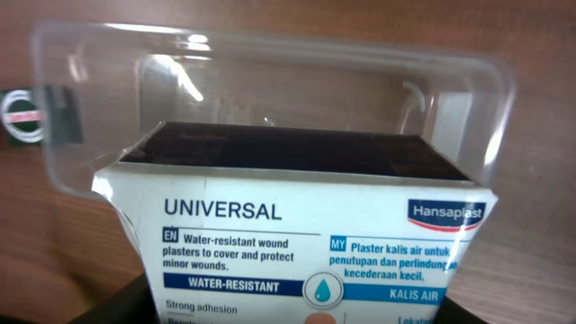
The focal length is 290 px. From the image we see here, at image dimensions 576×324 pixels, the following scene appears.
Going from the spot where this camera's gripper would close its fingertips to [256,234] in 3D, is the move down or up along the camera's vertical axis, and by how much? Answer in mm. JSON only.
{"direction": "up", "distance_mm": 21}

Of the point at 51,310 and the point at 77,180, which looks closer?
the point at 77,180

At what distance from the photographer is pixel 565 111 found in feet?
0.814

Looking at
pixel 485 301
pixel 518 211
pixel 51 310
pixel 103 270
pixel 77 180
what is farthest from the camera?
pixel 51 310

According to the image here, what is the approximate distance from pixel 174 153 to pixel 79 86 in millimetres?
335

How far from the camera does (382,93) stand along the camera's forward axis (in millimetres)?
270

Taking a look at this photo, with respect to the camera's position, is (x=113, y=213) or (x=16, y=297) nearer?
(x=113, y=213)

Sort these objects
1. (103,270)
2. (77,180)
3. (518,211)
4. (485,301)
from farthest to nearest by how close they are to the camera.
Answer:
(103,270), (77,180), (485,301), (518,211)

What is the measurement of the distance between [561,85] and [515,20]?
0.068 meters

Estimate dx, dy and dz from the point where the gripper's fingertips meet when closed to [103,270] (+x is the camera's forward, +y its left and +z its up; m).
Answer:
(0.283, 0.237, -0.108)

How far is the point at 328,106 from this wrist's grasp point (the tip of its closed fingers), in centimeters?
20.9

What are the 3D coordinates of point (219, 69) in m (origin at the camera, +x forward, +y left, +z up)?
(0.289, 0.066, 0.090)

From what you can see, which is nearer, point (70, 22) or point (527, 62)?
point (527, 62)

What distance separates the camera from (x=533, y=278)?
28.7 centimetres

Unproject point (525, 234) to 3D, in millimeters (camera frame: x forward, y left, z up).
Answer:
(278, -231, -71)

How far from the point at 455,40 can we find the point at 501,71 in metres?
0.048

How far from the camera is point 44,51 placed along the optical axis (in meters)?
0.316

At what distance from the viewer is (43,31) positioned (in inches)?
12.24

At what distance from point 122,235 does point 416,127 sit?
35.6 cm

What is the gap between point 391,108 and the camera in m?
0.271

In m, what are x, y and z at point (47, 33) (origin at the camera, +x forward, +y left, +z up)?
(0.311, 0.256, 0.137)

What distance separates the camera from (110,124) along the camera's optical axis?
32.4 centimetres

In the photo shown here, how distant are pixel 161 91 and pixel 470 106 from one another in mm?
300

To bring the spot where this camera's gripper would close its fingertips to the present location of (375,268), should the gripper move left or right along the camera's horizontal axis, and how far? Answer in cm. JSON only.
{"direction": "right", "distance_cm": 1.8}

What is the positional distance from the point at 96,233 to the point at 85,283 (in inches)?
3.32

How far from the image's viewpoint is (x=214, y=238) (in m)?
0.058

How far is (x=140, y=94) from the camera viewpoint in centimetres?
30.9
